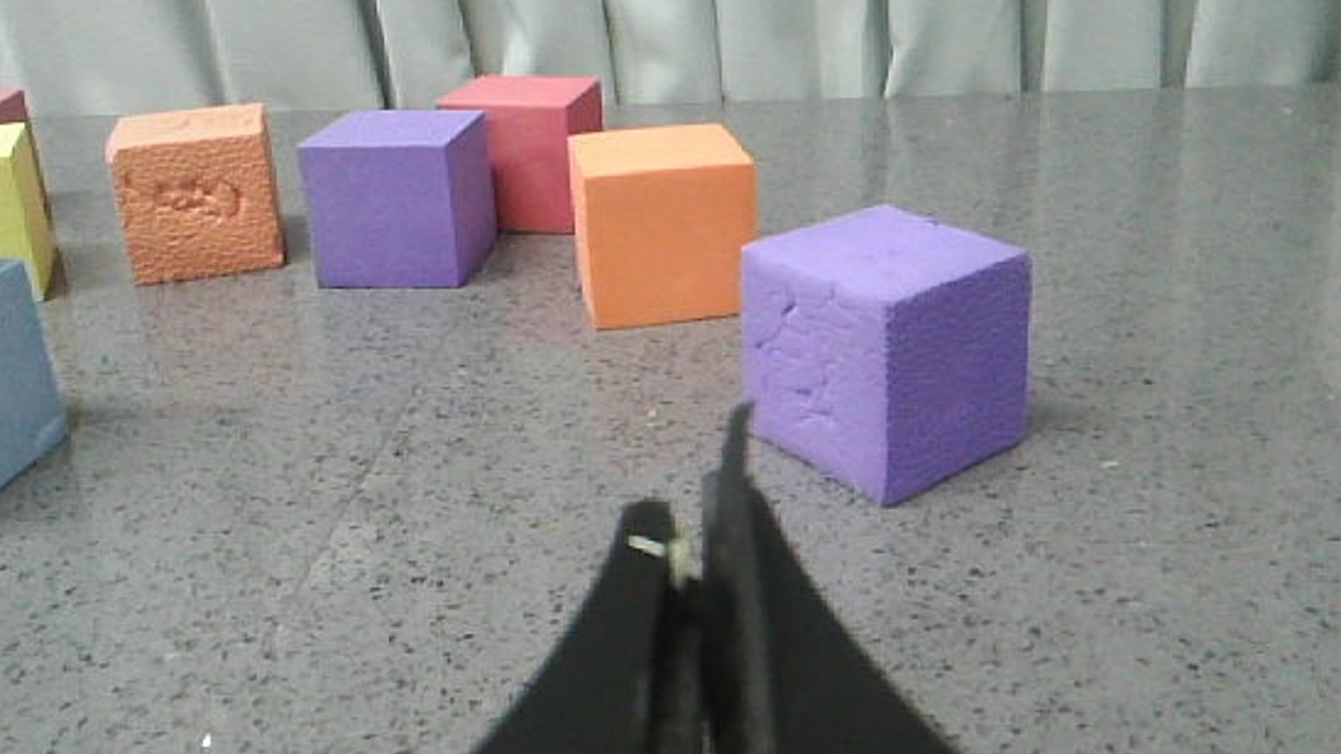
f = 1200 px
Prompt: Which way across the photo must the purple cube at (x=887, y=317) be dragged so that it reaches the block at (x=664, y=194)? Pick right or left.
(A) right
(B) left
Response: B

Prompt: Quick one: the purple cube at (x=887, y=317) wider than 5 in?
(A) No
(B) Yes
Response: A

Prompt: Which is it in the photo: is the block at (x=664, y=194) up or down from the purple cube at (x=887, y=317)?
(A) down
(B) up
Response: B

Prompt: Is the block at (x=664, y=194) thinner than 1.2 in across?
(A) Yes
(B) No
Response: B

